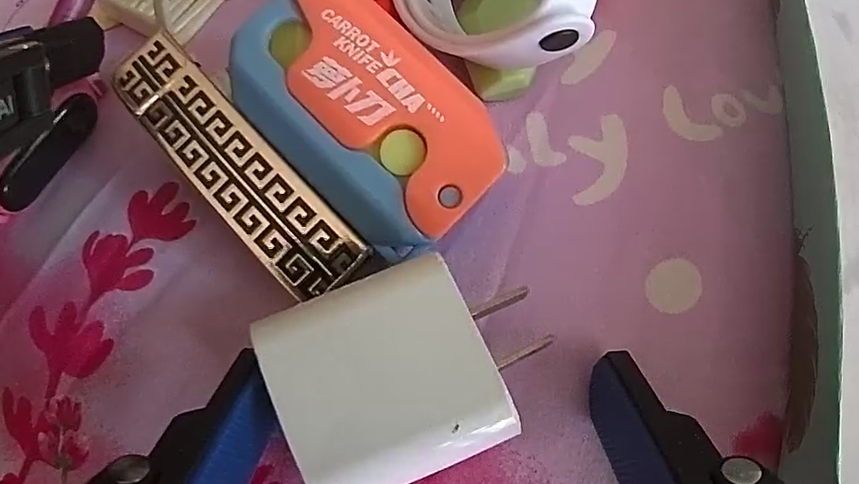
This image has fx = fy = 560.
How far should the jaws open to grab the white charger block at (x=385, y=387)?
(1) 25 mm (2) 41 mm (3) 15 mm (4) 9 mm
2
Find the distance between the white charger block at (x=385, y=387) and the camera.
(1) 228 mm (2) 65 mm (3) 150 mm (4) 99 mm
4
